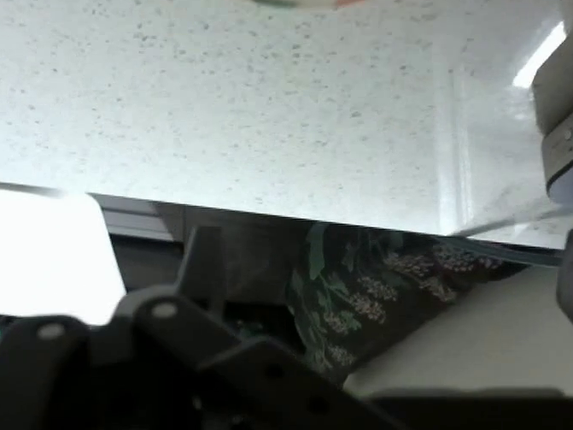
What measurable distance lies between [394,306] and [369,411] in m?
1.15

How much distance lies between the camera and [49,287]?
4.651ft

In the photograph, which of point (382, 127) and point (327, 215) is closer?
point (382, 127)

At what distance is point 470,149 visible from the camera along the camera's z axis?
1.256 feet

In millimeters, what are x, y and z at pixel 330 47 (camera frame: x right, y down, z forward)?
(21, -83, 305)

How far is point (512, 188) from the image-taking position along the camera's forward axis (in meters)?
0.42

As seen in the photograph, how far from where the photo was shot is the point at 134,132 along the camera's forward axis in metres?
0.39

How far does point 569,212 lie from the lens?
0.45 m

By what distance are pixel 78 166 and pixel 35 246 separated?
2.682 feet

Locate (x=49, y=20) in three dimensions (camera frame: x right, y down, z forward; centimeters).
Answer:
(-11.6, -9.5, 30.0)

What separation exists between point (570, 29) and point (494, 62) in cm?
3.7

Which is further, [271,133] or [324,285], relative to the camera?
[324,285]

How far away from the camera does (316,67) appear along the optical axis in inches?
12.65

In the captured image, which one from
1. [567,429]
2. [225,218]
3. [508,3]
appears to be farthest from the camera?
[225,218]

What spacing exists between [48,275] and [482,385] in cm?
89.8

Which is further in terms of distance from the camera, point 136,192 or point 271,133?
point 136,192

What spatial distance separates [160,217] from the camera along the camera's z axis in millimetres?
1814

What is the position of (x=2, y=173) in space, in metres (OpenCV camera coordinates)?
(-0.208, -0.031, 0.454)

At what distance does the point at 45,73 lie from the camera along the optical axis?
338 mm

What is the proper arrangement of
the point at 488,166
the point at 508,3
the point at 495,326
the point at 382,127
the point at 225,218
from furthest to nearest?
the point at 225,218 → the point at 495,326 → the point at 488,166 → the point at 382,127 → the point at 508,3

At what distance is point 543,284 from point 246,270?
1103mm

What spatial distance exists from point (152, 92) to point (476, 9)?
17.8 centimetres

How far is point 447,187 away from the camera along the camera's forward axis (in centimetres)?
43.0
